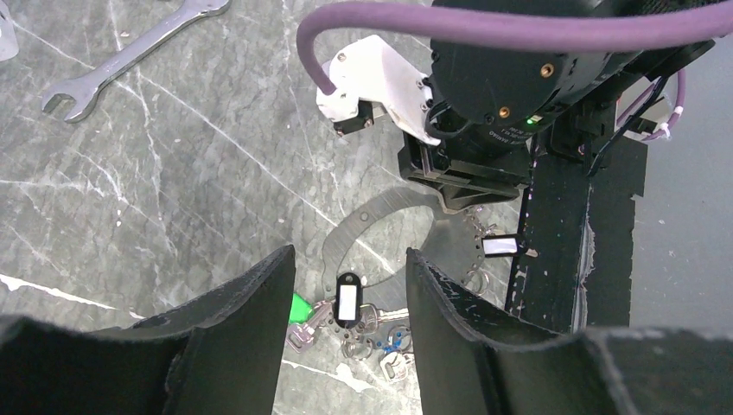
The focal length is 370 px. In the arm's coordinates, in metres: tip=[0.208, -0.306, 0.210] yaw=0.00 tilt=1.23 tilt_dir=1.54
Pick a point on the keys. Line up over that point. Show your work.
Keys: at (346, 316)
Where the gripper would land: (338, 302)
Gap right in the image ≈ 0.006 m
Gap up in the image ≈ -0.011 m
Image right, in the arm's axes = (cos(yaw), sin(yaw)) = (cos(0.00), sin(0.00)) = (1.000, 0.000)
Image up, in the arm's axes = (-sin(yaw), cos(yaw)) = (0.000, 1.000)
Move = gap right × image right + gap up × image up = 0.006 × (1.000, 0.000) + (-0.011) × (0.000, 1.000) = (0.006, -0.011) m
Goal = tip + move = (0.208, -0.306) + (0.006, -0.011) = (0.214, -0.317) m
Length of the move = √(0.006² + (-0.011)²) = 0.013 m
Lined up to begin with (within 0.02 m)? 0.013 < 0.02, so yes
